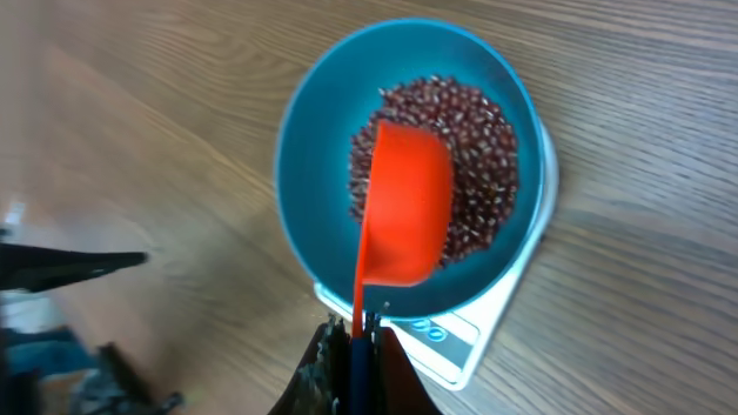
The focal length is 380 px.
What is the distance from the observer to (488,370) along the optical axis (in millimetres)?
289

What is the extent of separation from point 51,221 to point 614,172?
33.48 inches

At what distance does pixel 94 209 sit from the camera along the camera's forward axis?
594 mm

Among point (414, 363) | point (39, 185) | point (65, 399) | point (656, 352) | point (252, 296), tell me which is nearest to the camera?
point (656, 352)

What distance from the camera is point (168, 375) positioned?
1.656ft

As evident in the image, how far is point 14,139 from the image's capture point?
749mm

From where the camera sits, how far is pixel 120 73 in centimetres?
54.5

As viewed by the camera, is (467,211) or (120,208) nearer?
(467,211)

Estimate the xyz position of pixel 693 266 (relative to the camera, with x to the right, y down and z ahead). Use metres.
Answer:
(0.193, 0.035, 0.225)

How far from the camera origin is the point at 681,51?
8.86 inches

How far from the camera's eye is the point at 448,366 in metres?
0.287

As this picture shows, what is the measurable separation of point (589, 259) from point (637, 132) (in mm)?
86

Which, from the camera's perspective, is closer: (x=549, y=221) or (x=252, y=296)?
(x=549, y=221)

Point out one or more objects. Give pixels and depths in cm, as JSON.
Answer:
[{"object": "orange scoop", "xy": [404, 208], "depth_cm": 12.4}, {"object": "beans", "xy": [483, 149], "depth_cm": 23.2}, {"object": "blue bowl", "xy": [313, 173], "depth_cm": 27.5}]

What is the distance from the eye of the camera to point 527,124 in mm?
197

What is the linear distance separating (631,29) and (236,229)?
1.282 ft

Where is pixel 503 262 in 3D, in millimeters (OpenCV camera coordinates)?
(68, 28, 192)

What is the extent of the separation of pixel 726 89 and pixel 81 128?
0.778m
